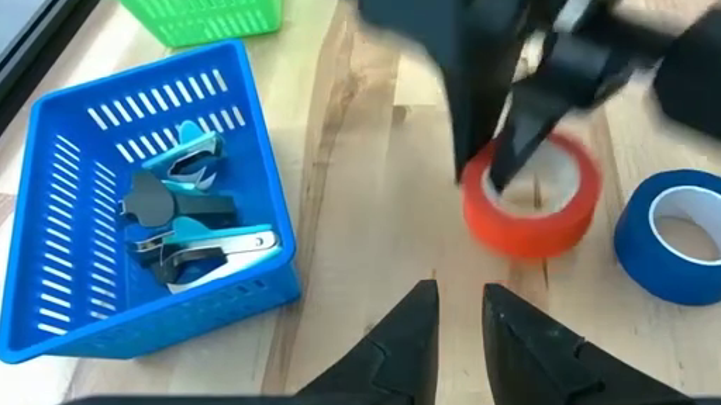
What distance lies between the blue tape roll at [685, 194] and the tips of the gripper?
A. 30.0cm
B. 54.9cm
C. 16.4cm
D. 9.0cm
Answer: C. 16.4cm
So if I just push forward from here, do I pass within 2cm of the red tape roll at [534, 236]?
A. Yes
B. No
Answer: B. No
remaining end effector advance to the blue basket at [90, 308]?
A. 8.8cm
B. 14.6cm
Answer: A. 8.8cm
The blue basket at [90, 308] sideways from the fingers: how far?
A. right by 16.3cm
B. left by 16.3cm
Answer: B. left by 16.3cm
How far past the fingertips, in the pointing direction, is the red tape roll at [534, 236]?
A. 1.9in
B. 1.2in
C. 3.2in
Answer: C. 3.2in
